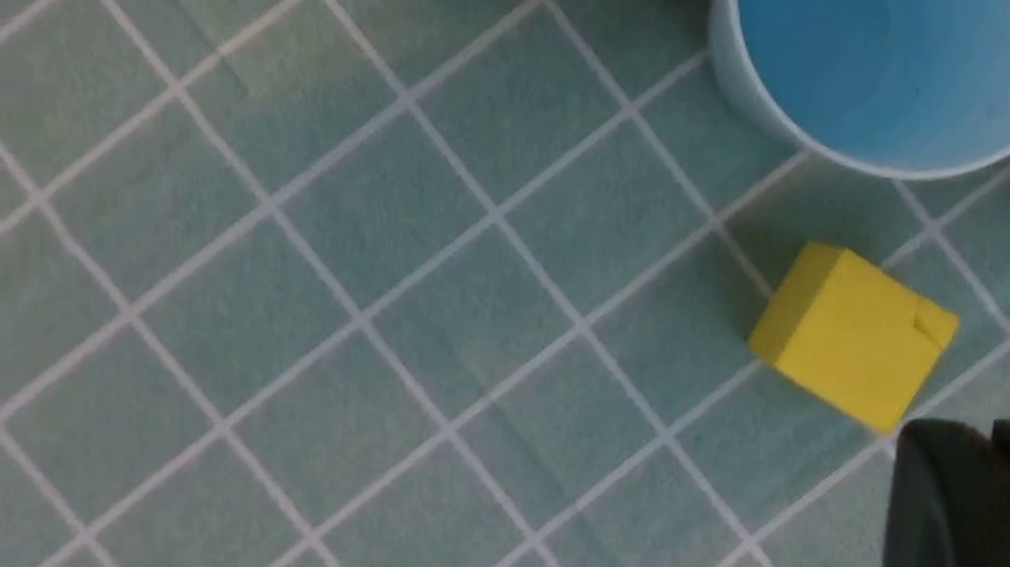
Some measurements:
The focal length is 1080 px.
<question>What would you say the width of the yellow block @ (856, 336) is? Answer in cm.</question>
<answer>Approximately 4.4 cm</answer>
